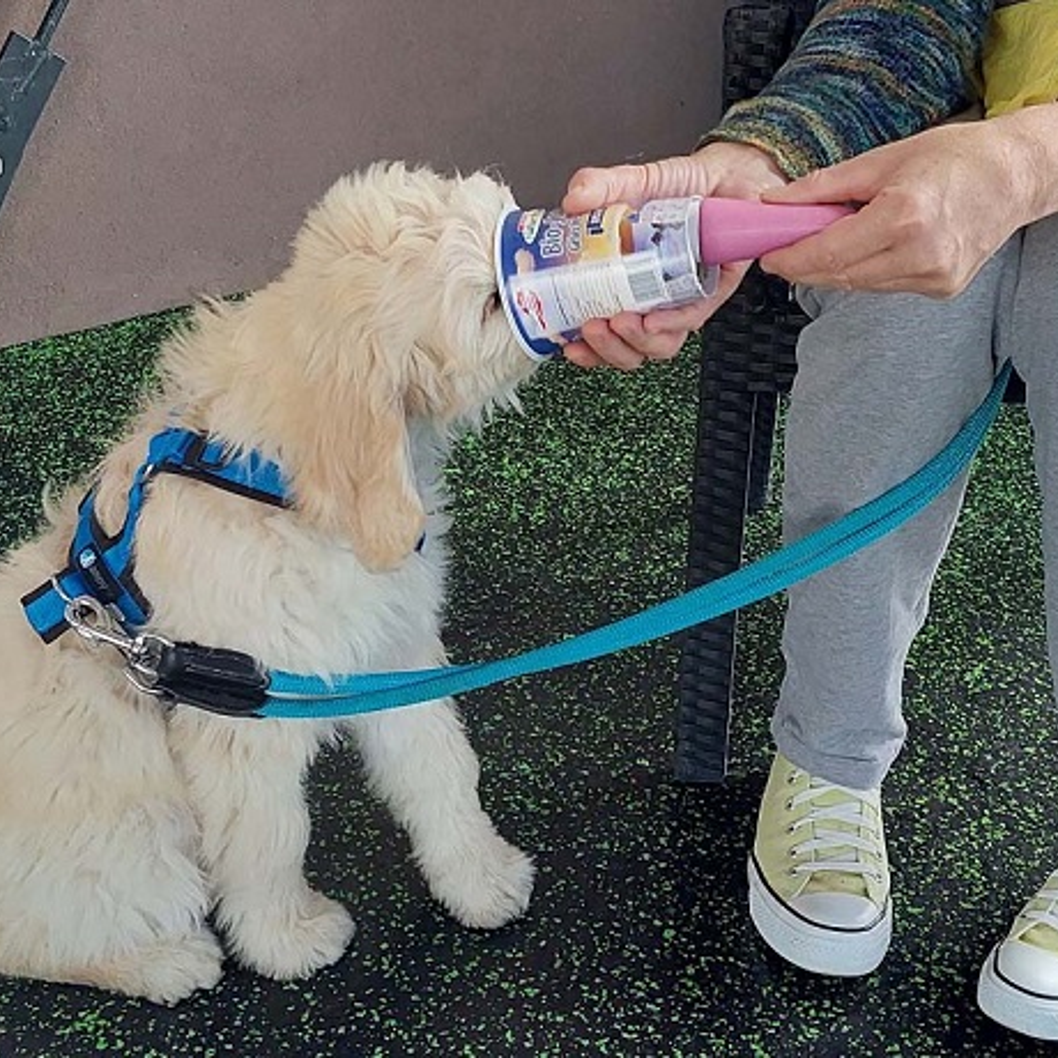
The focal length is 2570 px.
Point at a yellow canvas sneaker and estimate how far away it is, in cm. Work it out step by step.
Pixel: (819, 875)
Edges: (783, 757), (840, 976)
Apparent size = √((840 - 783)² + (976 - 757)²) = 226 px
Actual size ≈ 16.0 cm
Distance = focal length × actual size / apparent size = 2570 × 16.0 / 226 = 181.9 cm
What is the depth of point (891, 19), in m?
1.752
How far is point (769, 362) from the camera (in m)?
1.828
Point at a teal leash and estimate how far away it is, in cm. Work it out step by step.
Pixel: (656, 619)
Edges: (270, 716), (1001, 405)
Apparent size = √((1001 - 270)² + (716 - 405)²) = 794 px
Actual size ≈ 51.4 cm
Distance = focal length × actual size / apparent size = 2570 × 51.4 / 794 = 166.4 cm
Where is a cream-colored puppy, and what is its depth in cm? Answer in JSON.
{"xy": [217, 566], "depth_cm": 167.1}
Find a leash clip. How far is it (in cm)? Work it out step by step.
Pixel: (178, 665)
Edges: (65, 617), (265, 702)
Apparent size = √((265 - 65)² + (702 - 617)²) = 217 px
Actual size ≈ 14.1 cm
Distance = focal length × actual size / apparent size = 2570 × 14.1 / 217 = 167.0 cm
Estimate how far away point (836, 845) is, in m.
1.825
